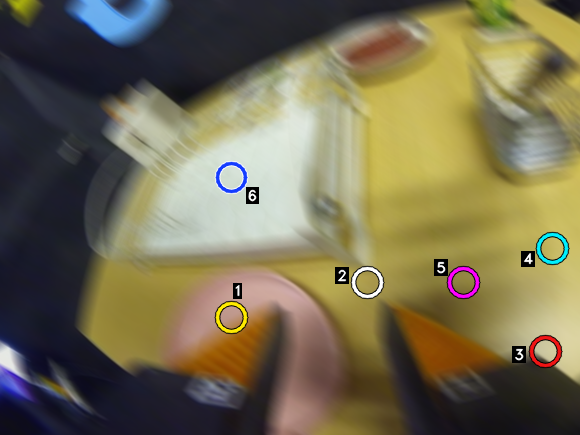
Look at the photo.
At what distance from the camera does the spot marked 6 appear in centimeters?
41.9
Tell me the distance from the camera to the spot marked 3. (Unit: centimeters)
10.6
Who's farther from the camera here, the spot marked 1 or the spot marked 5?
spot marked 1
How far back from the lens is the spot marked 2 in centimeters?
21.7
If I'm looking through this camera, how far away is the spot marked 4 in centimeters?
13.8
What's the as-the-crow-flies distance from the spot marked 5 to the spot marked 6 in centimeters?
34.7
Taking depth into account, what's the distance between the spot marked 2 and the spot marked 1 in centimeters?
14.5
